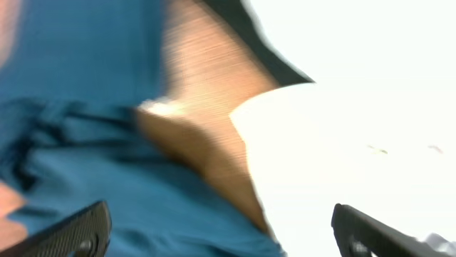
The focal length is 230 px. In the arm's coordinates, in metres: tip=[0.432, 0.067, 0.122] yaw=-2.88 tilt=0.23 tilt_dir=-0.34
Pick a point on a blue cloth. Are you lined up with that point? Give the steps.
Blue cloth: pixel (80, 73)
Where the gripper would land: (253, 124)
Offset right in the image ≈ -0.184 m
Offset up in the image ≈ 0.044 m
Image right, in the arm's axes = (cos(yaw), sin(yaw)) = (cos(-2.88), sin(-2.88)) = (-0.966, -0.259)
Image up, in the arm's axes = (-sin(yaw), cos(yaw)) = (0.259, -0.966)
Move = offset right × image right + offset up × image up = -0.184 × (-0.966, -0.259) + 0.044 × (0.259, -0.966) = (0.189, 0.005) m
Goal = tip + move = (0.432, 0.067) + (0.189, 0.005) = (0.621, 0.072) m
Distance to move = √(0.189² + 0.005²) = 0.189 m
Lined up (within 0.02 m)? 0.189 ≥ 0.02, so no
